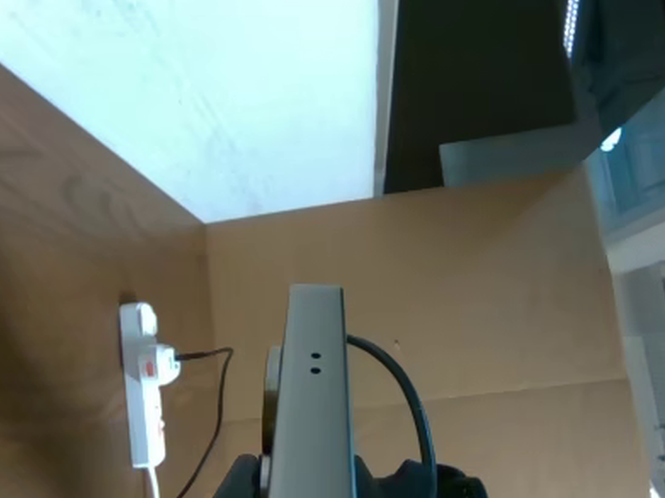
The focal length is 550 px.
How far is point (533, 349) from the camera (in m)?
1.022
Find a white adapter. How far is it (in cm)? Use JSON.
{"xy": [150, 364], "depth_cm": 67.4}
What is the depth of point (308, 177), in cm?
96.3
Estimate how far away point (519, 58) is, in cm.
82.4
